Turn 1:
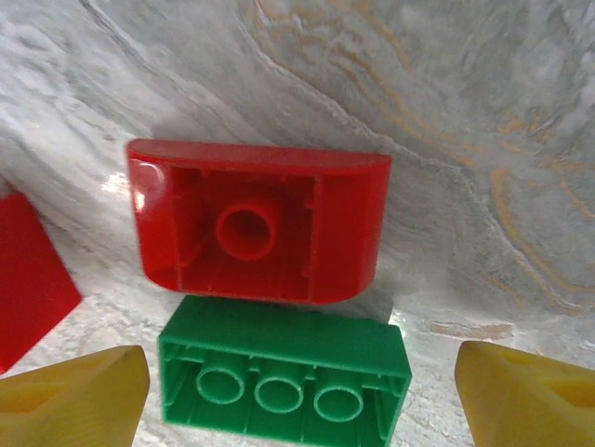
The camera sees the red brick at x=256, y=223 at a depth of 85 mm.
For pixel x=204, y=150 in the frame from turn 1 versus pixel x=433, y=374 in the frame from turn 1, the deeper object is pixel x=433, y=374 in the frame from turn 1.
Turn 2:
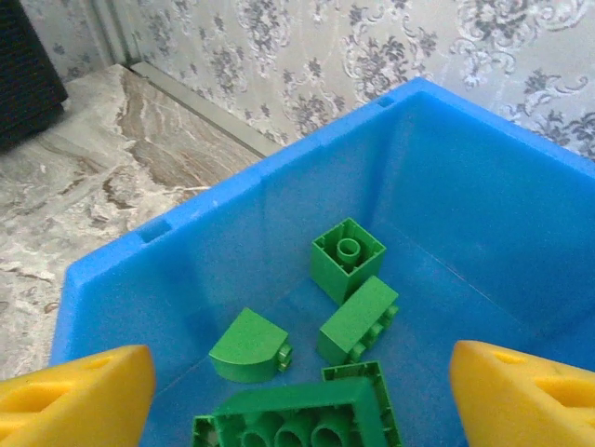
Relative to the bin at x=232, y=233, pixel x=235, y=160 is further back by 167 mm.
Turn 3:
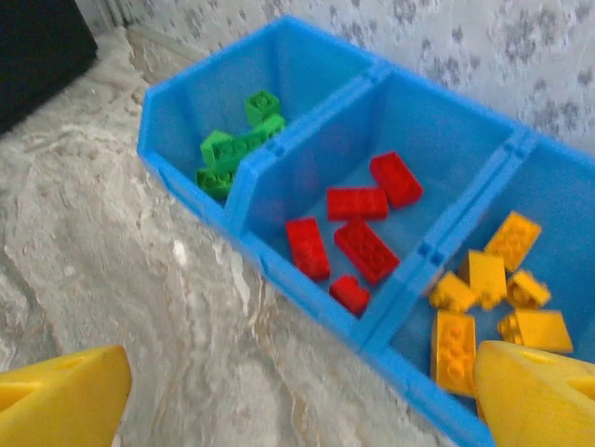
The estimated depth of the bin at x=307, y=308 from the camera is 312 mm.
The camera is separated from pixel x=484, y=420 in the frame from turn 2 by 79 mm.
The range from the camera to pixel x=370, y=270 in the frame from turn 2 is 219 mm.
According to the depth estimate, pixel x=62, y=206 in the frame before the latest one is 289 mm from the camera.
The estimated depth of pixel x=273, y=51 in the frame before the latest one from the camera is 303 mm.
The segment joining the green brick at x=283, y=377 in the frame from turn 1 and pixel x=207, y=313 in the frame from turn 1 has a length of 27 mm.
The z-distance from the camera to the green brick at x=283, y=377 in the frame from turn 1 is 94 mm.
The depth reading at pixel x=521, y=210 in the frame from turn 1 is 94 mm.
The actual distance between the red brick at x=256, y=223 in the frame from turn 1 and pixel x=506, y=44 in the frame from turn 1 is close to 69 mm.
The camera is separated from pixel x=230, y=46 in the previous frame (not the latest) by 337 mm.
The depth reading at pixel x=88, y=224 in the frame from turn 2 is 279 mm.
